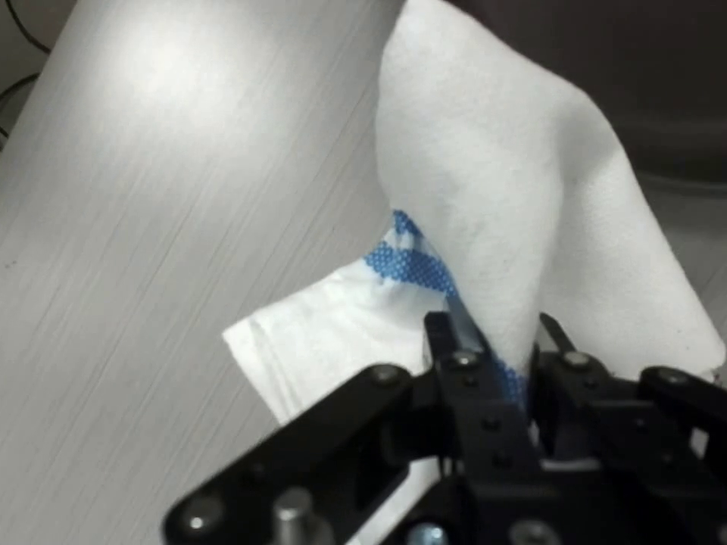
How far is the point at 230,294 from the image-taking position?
0.324 m

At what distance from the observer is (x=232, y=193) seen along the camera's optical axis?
12.54 inches

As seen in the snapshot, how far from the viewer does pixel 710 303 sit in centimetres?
30.4

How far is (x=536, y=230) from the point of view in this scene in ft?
0.509

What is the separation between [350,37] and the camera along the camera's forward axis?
0.998 ft

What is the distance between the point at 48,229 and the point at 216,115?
0.119m

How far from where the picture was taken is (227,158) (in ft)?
1.039

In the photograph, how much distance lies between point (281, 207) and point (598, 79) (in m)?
0.185

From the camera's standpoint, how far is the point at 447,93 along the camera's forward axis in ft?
0.524

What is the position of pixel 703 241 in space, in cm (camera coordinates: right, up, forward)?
(18.8, 1.7, 30.0)

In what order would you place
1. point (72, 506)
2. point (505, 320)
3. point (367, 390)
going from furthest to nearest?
1. point (72, 506)
2. point (505, 320)
3. point (367, 390)

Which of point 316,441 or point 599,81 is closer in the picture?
point 316,441

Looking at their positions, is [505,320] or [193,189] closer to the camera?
[505,320]

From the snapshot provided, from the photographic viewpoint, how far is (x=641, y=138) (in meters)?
0.291

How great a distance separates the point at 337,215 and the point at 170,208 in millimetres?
96

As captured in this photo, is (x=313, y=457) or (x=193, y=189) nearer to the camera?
(x=313, y=457)

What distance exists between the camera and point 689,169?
0.951 ft

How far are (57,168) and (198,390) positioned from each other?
151 millimetres

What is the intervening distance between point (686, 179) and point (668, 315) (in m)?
0.158

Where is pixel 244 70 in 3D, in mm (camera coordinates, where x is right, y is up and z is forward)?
(-66, 112, 311)

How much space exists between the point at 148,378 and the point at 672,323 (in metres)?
0.281

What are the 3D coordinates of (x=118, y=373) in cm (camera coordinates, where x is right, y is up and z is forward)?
(-14.5, -6.0, 33.5)

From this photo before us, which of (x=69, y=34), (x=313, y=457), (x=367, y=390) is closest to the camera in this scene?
(x=313, y=457)
